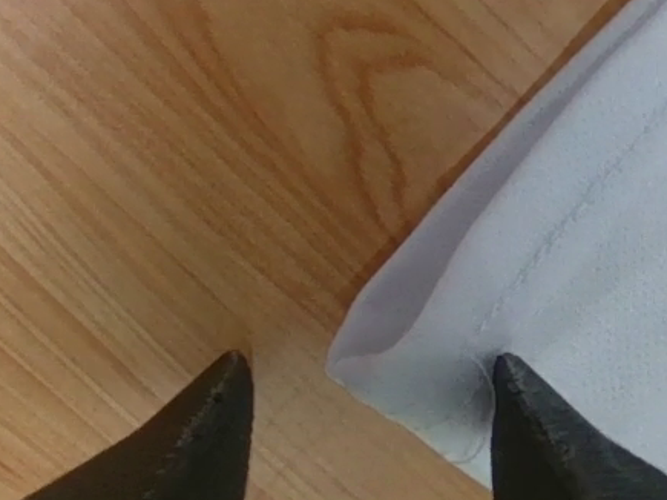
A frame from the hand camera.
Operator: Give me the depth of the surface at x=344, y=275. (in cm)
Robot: approx. 14.8cm
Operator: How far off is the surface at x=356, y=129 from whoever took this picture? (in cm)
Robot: approx. 13.8cm
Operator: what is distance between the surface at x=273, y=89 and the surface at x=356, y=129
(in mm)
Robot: approx. 13mm
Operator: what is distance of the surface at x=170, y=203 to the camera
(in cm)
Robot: approx. 14.0cm
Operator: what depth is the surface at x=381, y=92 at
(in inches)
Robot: approx. 5.4in
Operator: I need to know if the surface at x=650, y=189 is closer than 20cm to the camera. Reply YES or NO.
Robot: YES
